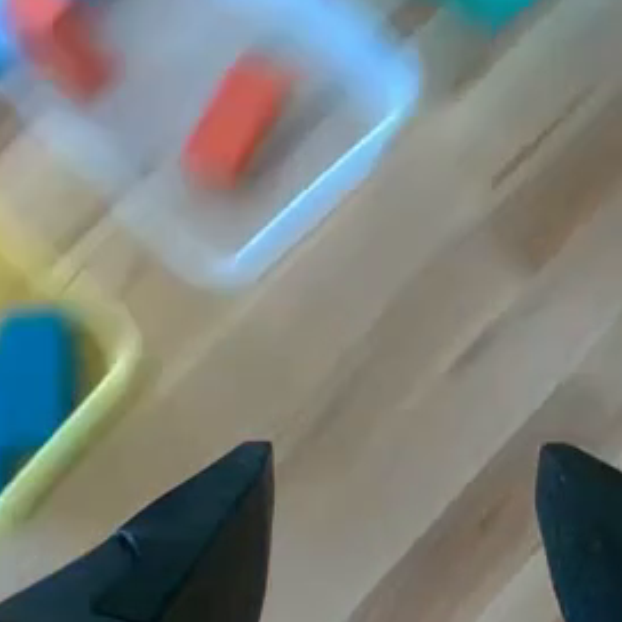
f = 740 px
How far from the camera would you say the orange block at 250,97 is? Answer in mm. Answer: 364 mm
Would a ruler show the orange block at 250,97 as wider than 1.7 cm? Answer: yes
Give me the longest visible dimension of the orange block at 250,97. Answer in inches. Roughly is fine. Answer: 3 in
